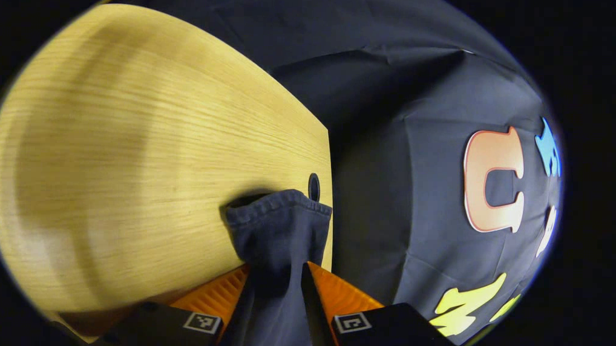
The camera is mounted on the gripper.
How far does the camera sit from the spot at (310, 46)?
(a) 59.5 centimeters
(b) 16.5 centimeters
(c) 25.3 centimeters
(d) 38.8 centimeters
(d) 38.8 centimeters
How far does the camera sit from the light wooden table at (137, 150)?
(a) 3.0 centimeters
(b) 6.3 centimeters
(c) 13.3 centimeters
(b) 6.3 centimeters
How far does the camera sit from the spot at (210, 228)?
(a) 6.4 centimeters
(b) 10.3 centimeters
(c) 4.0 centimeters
(b) 10.3 centimeters
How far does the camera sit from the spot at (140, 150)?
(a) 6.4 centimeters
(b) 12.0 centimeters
(a) 6.4 centimeters
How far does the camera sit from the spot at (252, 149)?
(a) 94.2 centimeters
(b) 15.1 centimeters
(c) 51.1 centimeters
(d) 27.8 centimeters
(b) 15.1 centimeters
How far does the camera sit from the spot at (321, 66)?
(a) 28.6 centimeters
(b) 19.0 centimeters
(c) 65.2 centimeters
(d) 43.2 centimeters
(d) 43.2 centimeters
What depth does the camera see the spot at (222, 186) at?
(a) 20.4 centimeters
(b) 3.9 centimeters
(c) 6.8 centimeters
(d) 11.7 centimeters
(d) 11.7 centimeters
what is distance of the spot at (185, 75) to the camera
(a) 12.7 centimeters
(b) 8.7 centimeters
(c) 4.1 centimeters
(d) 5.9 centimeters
(b) 8.7 centimeters
